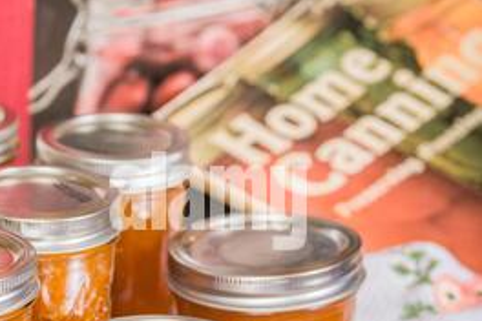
When you look at this photo, can you tell me which of the two, the spot at pixel (479,234) or the canning jar with apricot jam seen at (55,243), is positioned farther away from the camera that took it?
Answer: The farther one is the spot at pixel (479,234).
Quick one: depth of the jar lid rim seen at (265,263)?
Answer: The depth is 4.0 ft.
depth from camera for the spot at pixel (20,97)
Answer: 4.5 ft.
Depth to the spot at pixel (243,170), please.
Answer: I'd estimate 4.6 ft.
how far away is the spot at pixel (298,30) from the camera in this shot
Answer: Approximately 5.0 ft.
Let me check the distance from the jar lid rim seen at (265,263) to the canning jar with apricot jam seen at (55,243).
Answer: I get 0.4 ft.
